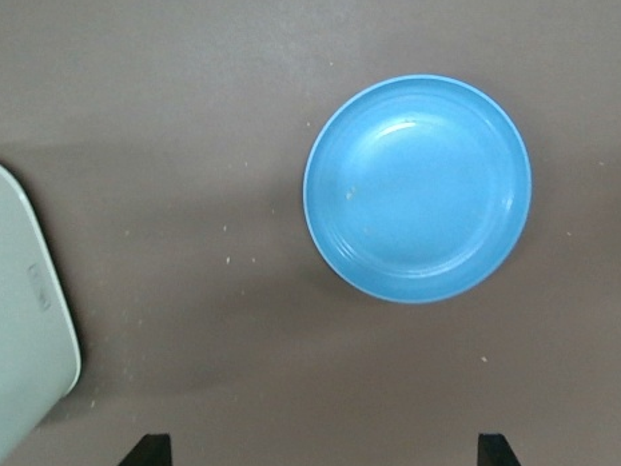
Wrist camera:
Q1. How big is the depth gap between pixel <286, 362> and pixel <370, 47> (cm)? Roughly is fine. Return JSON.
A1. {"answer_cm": 7}

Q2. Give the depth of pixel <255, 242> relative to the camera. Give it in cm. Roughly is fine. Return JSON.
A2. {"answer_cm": 48}

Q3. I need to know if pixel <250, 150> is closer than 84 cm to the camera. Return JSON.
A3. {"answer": true}

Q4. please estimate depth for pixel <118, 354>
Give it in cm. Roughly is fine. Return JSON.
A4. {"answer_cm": 51}

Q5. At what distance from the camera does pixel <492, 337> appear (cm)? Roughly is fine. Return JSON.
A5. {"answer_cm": 50}

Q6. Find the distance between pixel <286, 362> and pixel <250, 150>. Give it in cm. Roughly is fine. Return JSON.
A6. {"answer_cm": 21}

